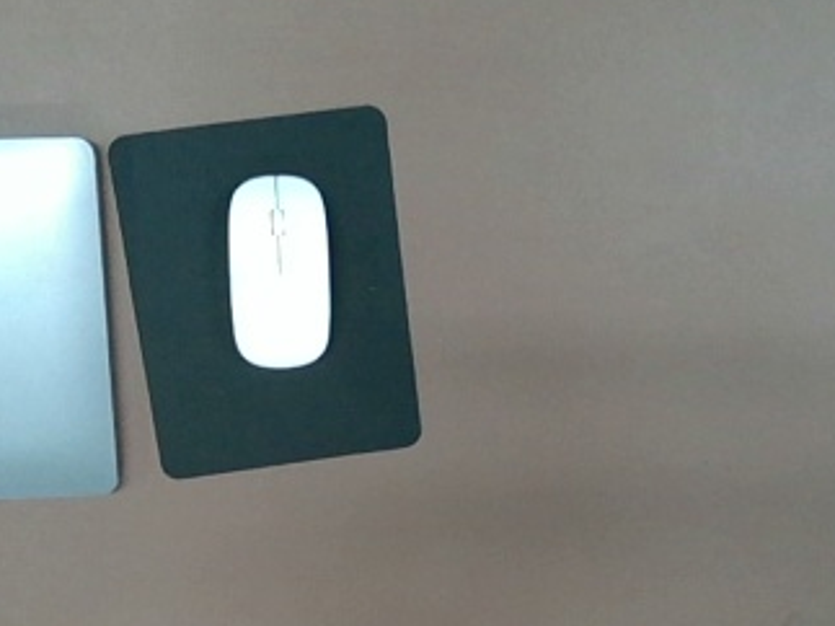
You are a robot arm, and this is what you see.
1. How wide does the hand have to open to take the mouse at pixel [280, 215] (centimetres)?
Maybe 5.7cm.
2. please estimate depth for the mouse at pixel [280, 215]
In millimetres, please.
I'd estimate 580mm.
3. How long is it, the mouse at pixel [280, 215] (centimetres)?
I'd put the mouse at pixel [280, 215] at 11.2cm.
